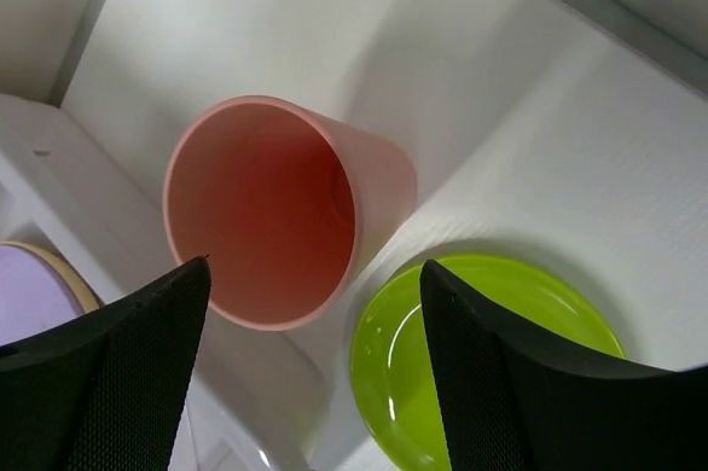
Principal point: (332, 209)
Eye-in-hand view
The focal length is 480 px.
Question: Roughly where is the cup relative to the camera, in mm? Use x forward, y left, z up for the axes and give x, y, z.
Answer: (261, 23, 8)

